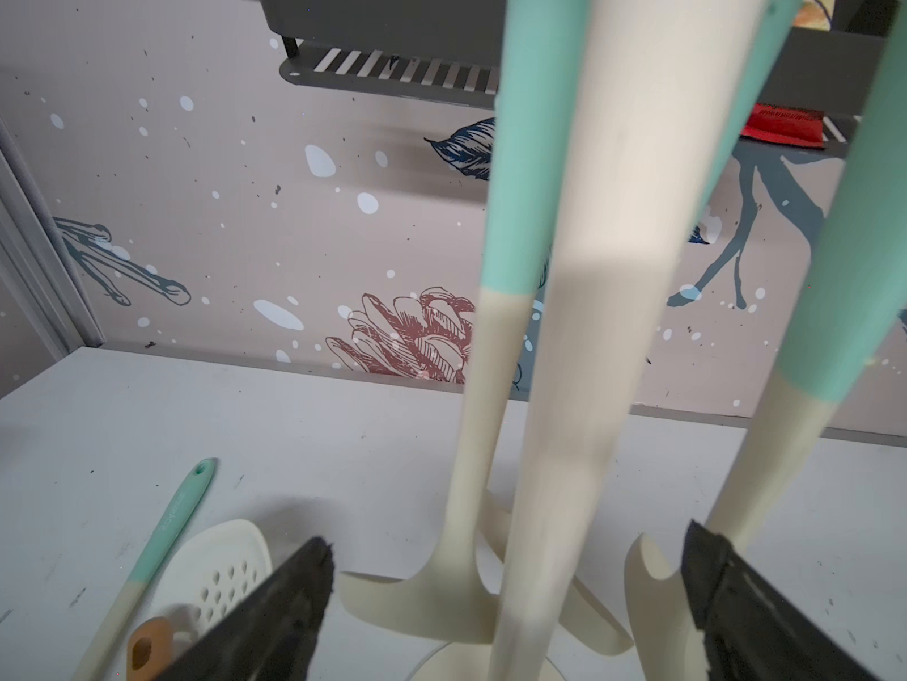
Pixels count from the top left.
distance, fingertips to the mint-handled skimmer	15.5 inches
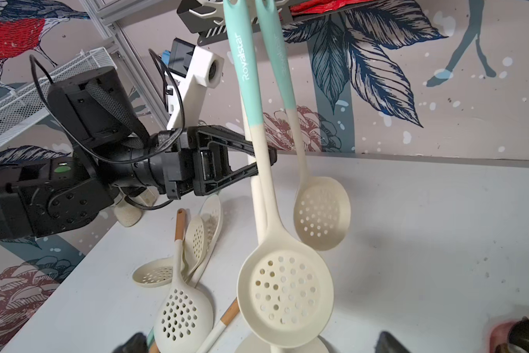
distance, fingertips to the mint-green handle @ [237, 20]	8.4 inches
